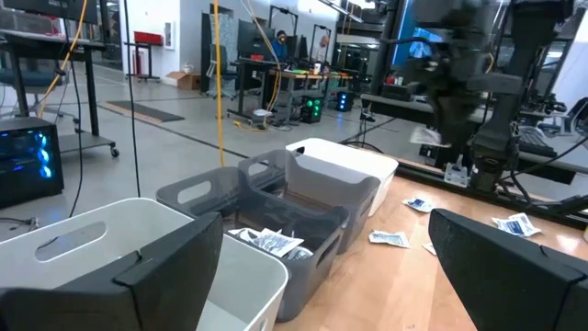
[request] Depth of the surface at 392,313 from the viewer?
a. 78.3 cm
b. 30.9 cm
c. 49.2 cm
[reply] b. 30.9 cm
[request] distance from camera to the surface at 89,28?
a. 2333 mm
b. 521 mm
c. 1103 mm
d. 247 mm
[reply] a. 2333 mm
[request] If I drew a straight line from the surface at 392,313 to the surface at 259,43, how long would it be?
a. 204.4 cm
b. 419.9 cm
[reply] b. 419.9 cm
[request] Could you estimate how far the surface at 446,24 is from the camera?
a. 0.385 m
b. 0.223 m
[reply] a. 0.385 m
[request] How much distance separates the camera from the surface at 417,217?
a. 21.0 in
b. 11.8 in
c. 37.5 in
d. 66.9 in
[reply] a. 21.0 in
